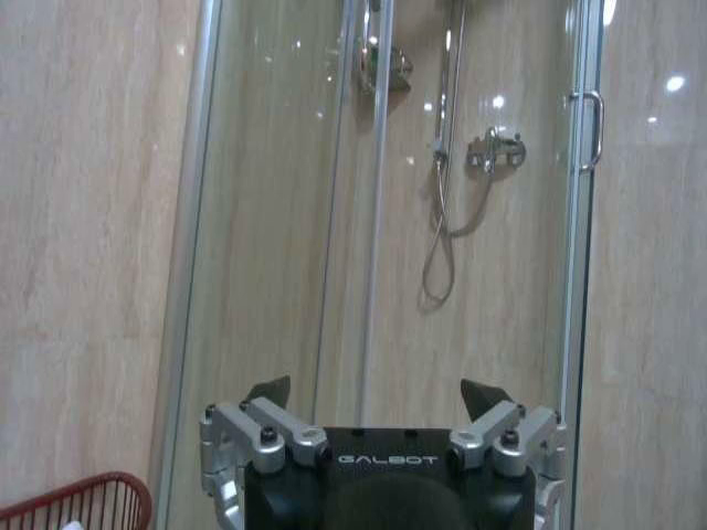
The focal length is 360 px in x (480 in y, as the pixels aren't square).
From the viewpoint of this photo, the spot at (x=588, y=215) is 84 cm away.
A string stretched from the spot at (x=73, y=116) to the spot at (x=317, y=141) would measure 41 cm.
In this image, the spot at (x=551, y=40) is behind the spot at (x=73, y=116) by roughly 67 cm.
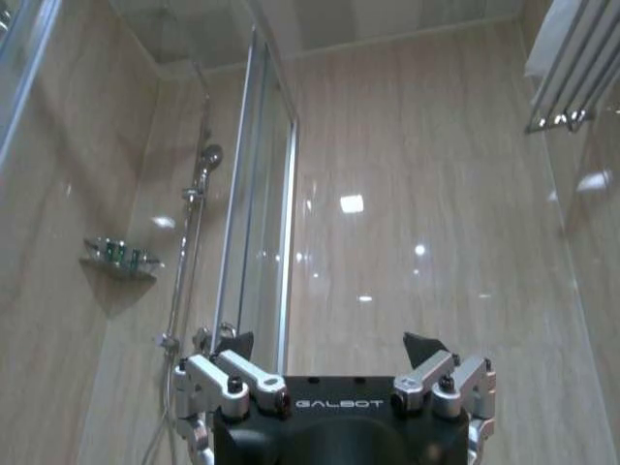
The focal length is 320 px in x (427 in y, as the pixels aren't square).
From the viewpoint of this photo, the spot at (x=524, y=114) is 127 cm away.
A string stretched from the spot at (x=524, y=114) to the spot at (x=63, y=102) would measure 185 cm.
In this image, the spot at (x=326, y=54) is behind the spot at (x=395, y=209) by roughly 34 cm.
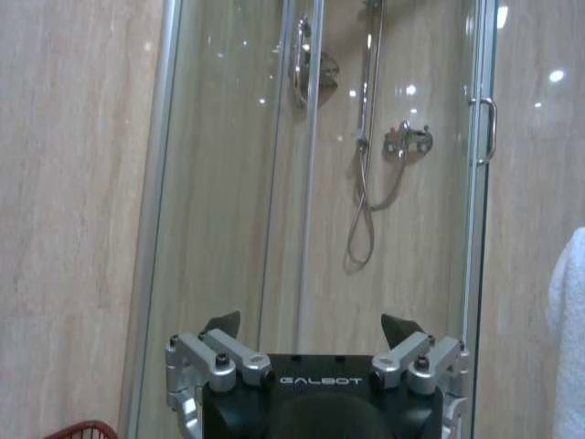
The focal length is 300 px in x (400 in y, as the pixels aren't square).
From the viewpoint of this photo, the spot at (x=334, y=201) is 139 cm away.
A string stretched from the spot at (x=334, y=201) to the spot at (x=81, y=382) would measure 104 cm.
